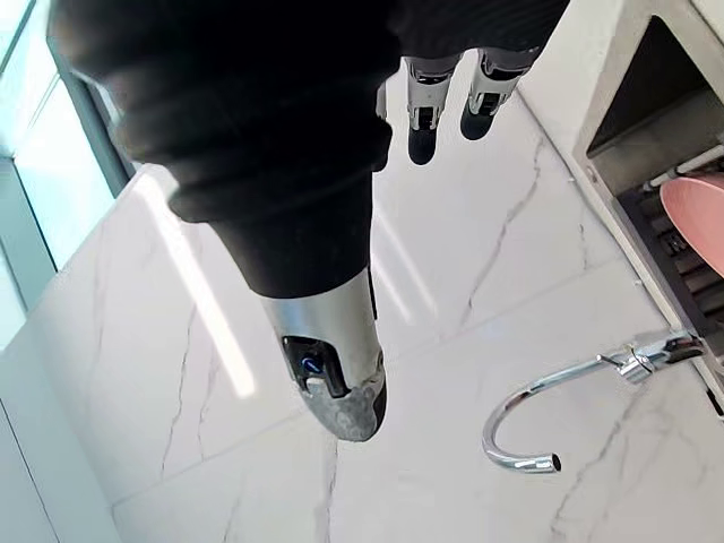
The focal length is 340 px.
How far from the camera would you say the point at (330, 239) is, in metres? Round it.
0.06 metres, roughly.
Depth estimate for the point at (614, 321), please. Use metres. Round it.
Around 0.44 metres.
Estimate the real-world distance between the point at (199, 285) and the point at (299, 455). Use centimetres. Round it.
They're about 37 centimetres apart.
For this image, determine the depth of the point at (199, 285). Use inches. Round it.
It's roughly 27 inches from the lens.
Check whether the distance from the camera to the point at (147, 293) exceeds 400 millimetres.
Yep.
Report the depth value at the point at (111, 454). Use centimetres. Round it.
80 centimetres or so.
